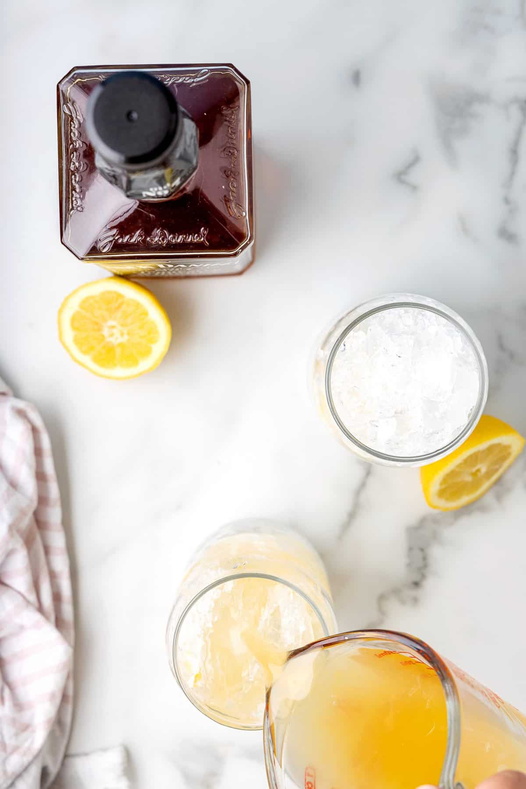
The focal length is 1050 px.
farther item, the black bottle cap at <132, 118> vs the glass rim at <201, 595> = glass rim
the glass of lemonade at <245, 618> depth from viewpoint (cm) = 50
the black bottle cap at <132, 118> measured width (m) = 0.03
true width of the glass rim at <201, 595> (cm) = 7
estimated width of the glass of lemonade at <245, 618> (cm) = 7
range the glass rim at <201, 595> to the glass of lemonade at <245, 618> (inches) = 1
